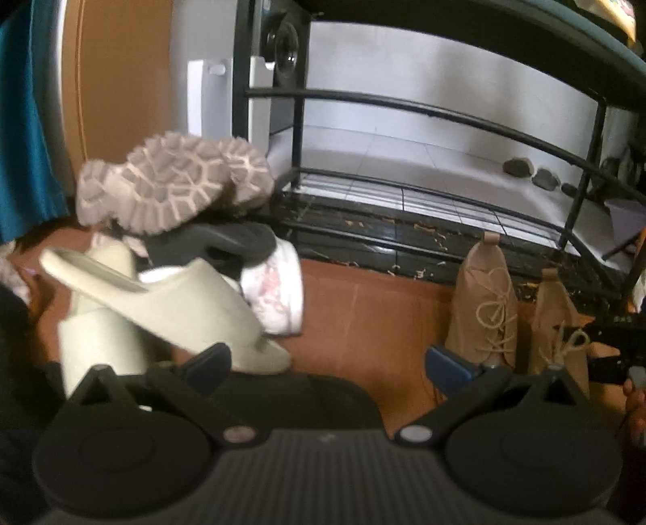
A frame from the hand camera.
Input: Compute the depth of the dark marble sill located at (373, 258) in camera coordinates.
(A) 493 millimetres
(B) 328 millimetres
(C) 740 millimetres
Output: (A)
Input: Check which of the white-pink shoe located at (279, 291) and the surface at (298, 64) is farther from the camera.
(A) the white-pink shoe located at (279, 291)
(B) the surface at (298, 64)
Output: (B)
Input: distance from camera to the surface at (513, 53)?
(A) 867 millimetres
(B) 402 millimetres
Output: (B)
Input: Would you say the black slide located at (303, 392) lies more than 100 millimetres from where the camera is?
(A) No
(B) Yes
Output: (B)
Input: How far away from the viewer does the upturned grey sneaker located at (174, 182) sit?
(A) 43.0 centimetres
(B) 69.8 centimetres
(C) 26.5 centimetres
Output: (C)
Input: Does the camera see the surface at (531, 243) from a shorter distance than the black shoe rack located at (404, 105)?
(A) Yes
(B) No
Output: (B)
